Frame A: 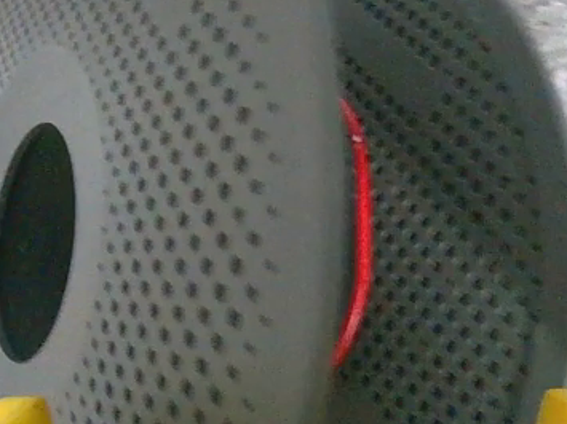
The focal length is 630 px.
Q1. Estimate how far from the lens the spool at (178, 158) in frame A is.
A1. I'd estimate 9.4 cm.

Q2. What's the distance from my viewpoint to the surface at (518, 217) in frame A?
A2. It's about 12.1 cm away.

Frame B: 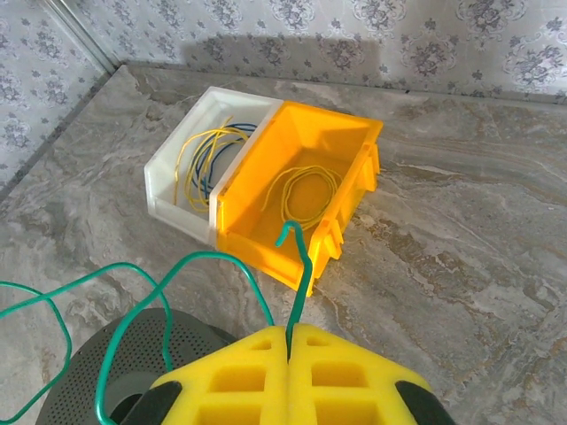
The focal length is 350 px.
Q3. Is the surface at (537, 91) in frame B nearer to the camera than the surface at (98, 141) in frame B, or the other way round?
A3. The surface at (537, 91) in frame B is the nearer one.

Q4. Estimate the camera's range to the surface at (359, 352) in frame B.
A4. 7.4 cm from the camera.

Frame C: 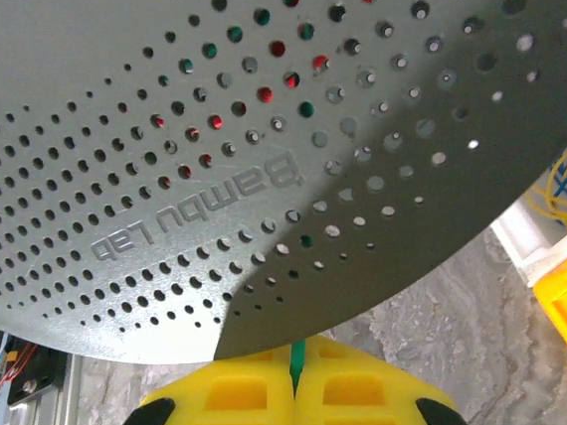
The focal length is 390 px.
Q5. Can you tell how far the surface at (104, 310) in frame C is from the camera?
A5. It's about 8.6 cm away.

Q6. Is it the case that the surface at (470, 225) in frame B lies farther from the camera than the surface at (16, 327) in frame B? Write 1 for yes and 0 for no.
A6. 0

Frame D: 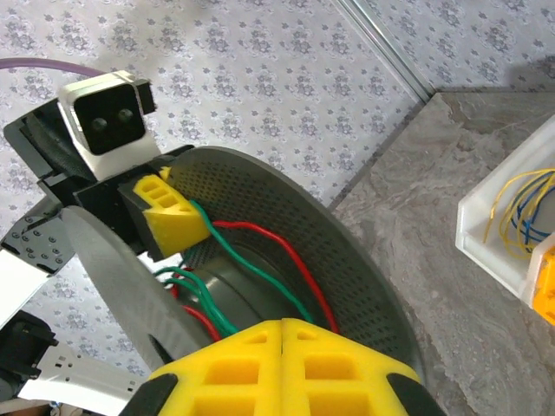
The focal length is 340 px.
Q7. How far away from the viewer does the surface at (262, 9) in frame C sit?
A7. 5.5 cm or so.

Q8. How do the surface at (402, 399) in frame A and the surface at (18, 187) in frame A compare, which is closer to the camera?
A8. It's the surface at (402, 399) in frame A.

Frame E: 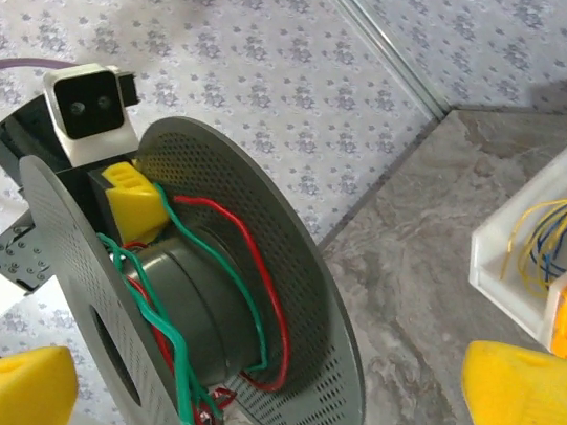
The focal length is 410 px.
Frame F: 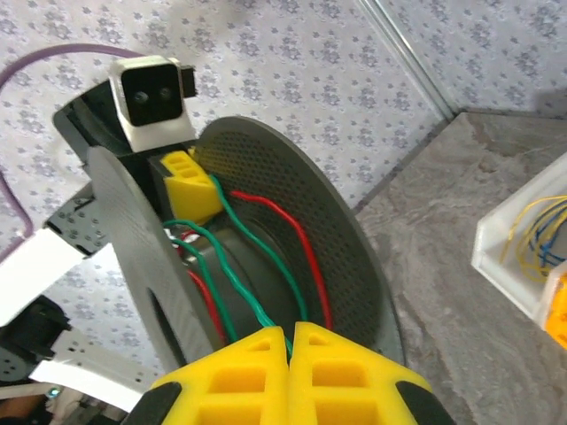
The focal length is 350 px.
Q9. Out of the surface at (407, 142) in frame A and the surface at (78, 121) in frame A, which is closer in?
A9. That would be the surface at (78, 121) in frame A.

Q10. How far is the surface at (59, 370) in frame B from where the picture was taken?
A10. It's 40.2 cm away.

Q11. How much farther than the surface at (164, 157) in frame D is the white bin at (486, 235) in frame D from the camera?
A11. Depth difference is 15.7 cm.

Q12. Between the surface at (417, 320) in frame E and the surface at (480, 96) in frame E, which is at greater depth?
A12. The farther one is the surface at (480, 96) in frame E.

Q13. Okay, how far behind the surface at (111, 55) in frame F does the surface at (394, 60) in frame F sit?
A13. Around 10.8 cm deeper.

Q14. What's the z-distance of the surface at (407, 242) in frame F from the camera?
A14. 61.5 cm or so.

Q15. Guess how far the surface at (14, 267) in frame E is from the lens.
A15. 36.0 cm.

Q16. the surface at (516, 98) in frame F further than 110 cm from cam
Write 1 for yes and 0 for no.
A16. 0

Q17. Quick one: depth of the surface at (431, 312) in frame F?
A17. Estimated at 48.4 cm.

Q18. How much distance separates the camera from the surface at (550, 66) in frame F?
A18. Around 50.4 cm.

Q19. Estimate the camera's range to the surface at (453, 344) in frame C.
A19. 28.2 cm or so.

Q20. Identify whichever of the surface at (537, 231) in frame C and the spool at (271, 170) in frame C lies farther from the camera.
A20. My answer is the surface at (537, 231) in frame C.

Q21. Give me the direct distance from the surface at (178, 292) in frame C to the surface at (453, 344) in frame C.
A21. 26.4 cm or so.

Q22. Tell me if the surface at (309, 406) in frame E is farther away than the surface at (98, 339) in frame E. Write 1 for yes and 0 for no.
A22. 0

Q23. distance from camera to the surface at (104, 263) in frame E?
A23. It's 13.6 cm away.

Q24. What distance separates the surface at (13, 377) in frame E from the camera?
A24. Close to 7.3 cm.

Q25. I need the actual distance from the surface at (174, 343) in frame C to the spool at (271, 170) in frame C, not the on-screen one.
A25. Around 4.5 cm, point to point.

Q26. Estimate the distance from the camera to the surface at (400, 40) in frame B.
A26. It's 42.2 cm away.

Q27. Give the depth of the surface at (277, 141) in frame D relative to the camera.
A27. 76.7 cm.

